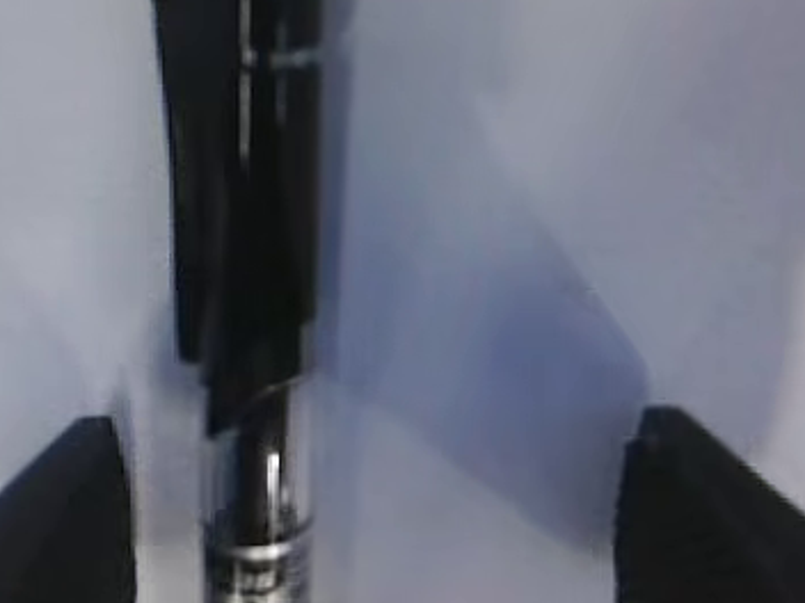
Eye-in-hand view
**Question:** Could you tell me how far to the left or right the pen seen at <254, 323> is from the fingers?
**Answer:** 1.1 centimetres to the left

